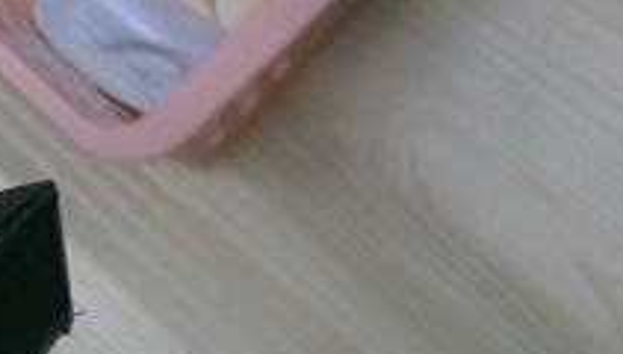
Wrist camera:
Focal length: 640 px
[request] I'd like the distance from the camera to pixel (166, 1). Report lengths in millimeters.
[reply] 222 millimeters
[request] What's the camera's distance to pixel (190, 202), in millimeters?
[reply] 223 millimeters
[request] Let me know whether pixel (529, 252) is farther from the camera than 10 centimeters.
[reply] yes
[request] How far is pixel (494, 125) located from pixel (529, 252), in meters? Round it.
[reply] 0.04 meters
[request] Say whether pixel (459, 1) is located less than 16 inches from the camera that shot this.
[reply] yes
